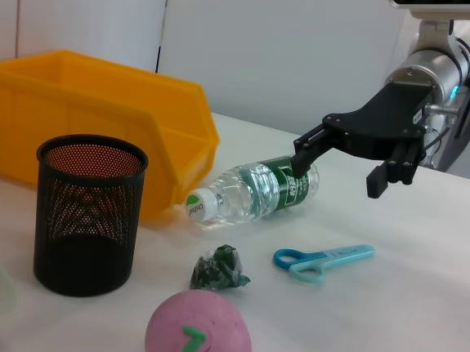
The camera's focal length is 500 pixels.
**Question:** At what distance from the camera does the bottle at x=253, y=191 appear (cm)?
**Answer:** approximately 51.1 centimetres

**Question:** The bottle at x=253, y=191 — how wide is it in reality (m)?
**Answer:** approximately 0.058 metres

